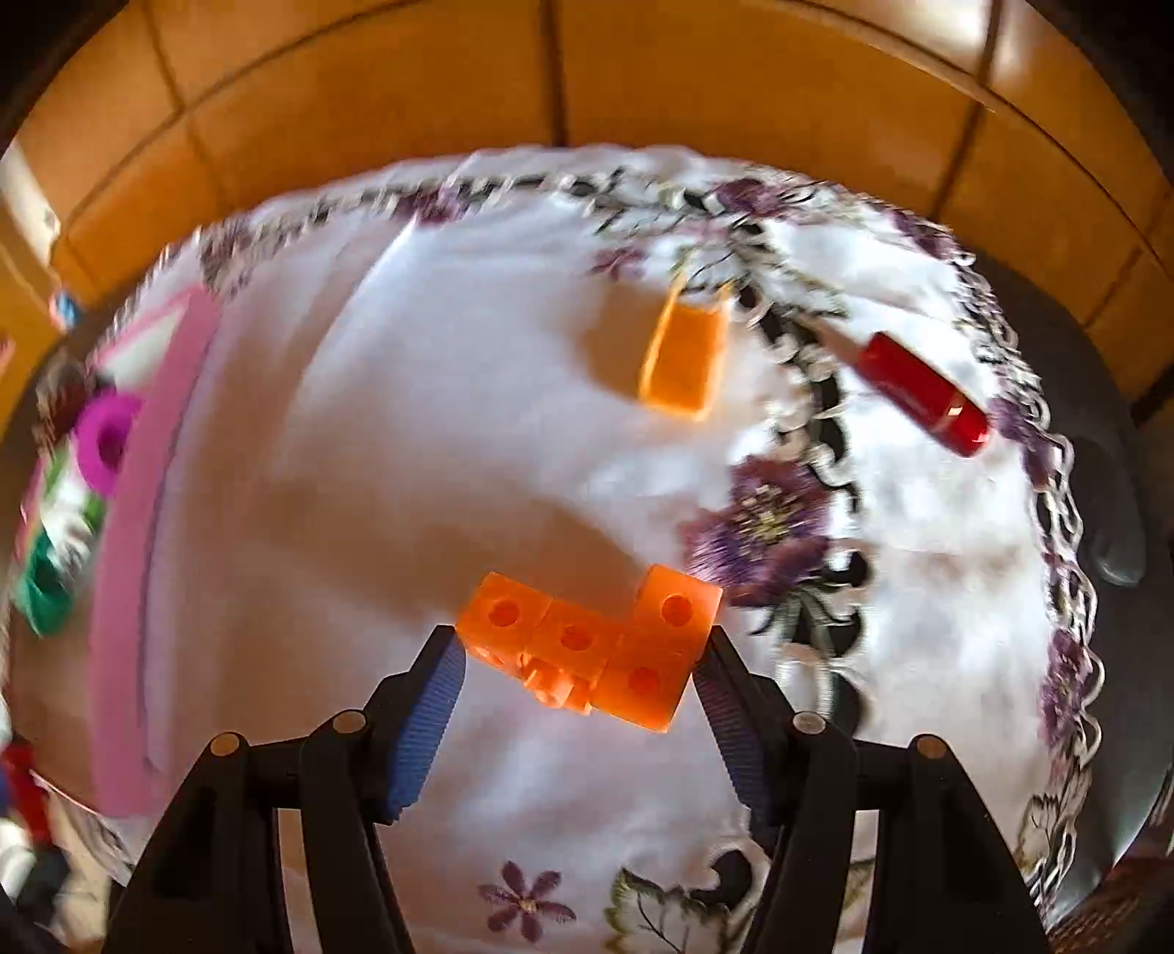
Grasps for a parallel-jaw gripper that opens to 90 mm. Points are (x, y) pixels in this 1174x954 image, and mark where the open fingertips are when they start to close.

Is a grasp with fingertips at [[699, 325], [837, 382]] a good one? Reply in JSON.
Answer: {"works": false, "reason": "finger_hits_object"}

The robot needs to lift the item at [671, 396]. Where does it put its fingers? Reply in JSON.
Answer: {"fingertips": [[624, 349], [742, 385]]}

